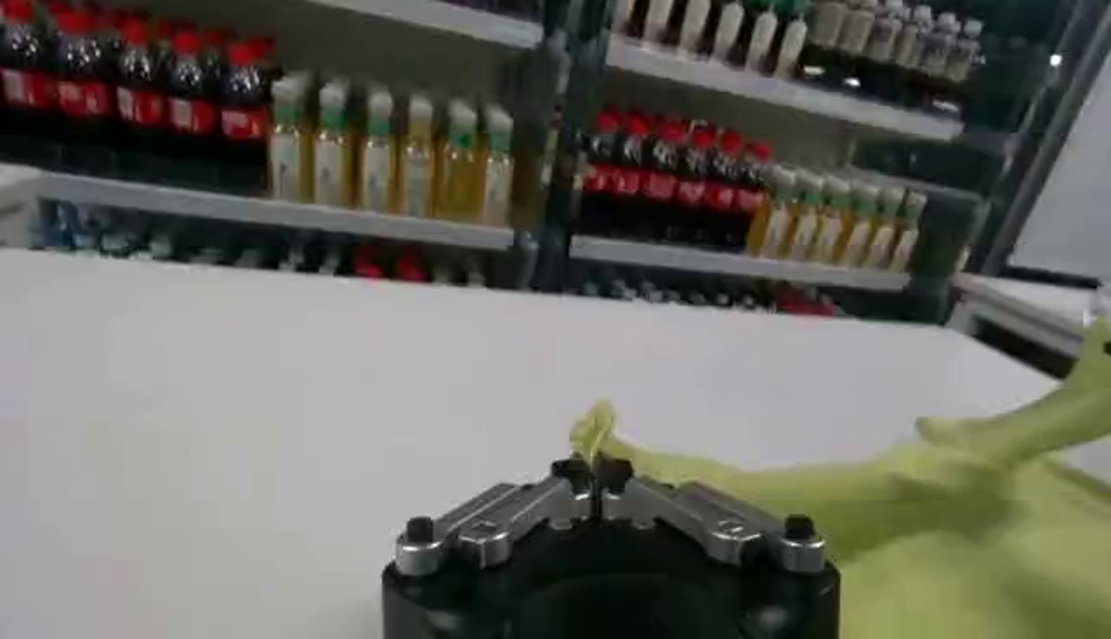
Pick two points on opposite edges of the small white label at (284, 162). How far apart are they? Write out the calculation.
Real size ≈ 10.5 cm
Edge pixels: (283, 134), (287, 198)
Apparent size = √((287 − 283)² + (198 − 134)²) = 64 px
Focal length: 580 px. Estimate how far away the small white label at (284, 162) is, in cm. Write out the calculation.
Distance from the camera = focal length × real size / apparent size = 580 × 10.5 / 64 = 95.2 cm
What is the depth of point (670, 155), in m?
1.155
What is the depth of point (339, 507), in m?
0.283
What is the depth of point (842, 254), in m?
1.332
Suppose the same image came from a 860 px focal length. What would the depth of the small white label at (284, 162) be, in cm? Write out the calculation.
Distance from the camera = focal length × real size / apparent size = 860 × 10.5 / 64 = 141.1 cm
